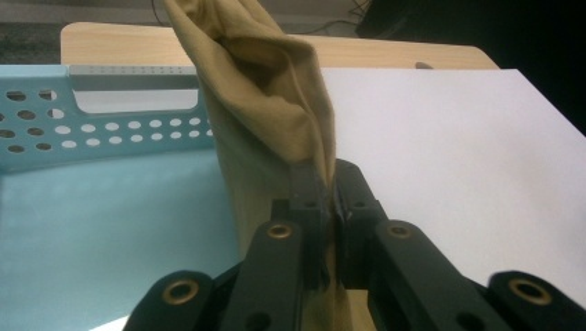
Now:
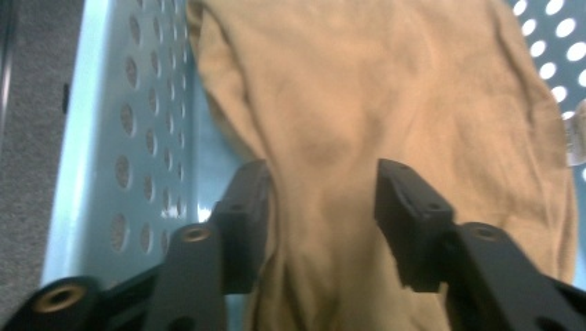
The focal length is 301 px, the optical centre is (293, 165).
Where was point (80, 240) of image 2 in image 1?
out of view
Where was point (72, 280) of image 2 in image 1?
on the gripper
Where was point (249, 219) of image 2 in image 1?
on the gripper
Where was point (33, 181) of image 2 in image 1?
out of view
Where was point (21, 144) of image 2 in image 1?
out of view
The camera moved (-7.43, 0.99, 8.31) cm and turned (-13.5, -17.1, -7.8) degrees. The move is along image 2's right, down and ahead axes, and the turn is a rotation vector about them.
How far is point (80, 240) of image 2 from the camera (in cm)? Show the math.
Match in image 1: out of view, so can't triangulate
Depth by eye ≈ 5.8 cm
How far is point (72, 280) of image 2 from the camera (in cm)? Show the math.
Match in image 1: it moves with the camera, so can't triangulate
Depth by eye ≈ 5.1 cm
